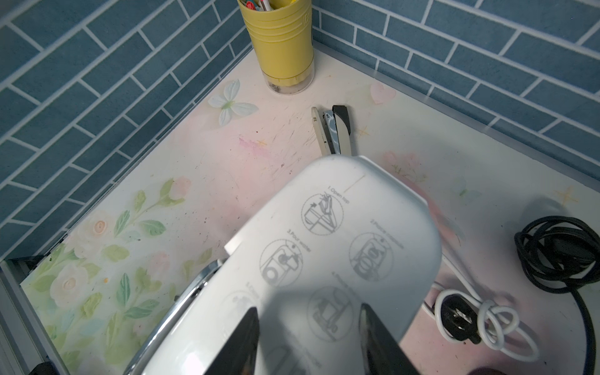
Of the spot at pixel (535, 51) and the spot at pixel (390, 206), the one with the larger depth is the spot at pixel (535, 51).
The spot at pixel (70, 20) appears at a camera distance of 30.5 centimeters.
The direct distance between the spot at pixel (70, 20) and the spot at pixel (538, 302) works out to 76.8 centimeters.
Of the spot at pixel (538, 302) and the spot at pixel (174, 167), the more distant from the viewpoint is the spot at pixel (174, 167).
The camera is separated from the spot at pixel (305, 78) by 43.2 centimeters.
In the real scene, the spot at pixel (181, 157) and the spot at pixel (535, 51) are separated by 60.5 centimeters, point to point.
